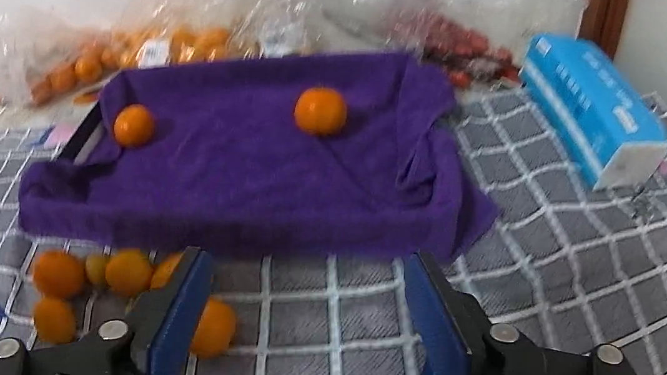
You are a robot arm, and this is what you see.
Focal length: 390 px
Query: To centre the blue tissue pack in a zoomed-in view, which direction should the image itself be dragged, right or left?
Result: left
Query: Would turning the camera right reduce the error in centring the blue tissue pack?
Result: yes
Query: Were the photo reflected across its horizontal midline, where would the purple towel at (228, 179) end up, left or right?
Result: left
